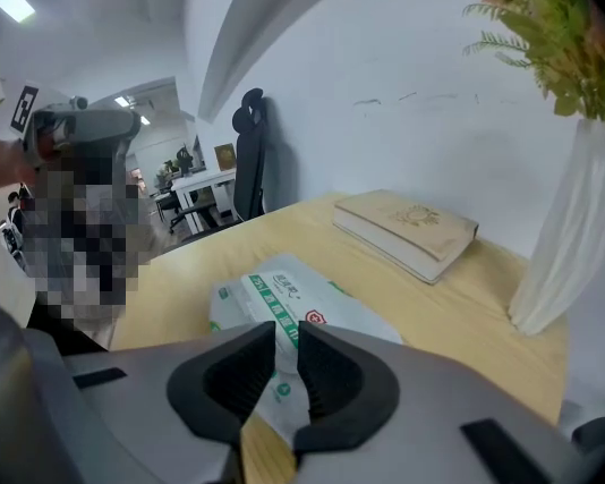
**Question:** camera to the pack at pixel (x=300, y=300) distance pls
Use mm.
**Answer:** 138 mm

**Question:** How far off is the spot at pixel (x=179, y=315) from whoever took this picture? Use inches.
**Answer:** 7.5 in

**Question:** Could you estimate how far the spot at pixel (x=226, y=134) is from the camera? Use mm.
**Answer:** 1365 mm

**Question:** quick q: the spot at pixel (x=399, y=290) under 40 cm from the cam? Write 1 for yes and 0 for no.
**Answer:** 1

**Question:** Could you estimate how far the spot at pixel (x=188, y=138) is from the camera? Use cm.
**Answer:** 400.3 cm

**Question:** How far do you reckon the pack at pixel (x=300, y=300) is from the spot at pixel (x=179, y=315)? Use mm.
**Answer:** 180 mm

